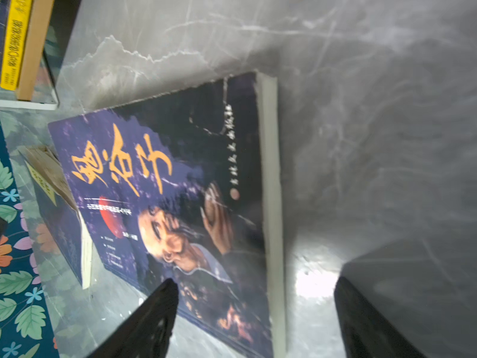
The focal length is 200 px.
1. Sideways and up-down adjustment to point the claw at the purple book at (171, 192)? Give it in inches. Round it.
2 inches to the left, 1 inch up
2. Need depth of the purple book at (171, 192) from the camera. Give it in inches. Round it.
5 inches
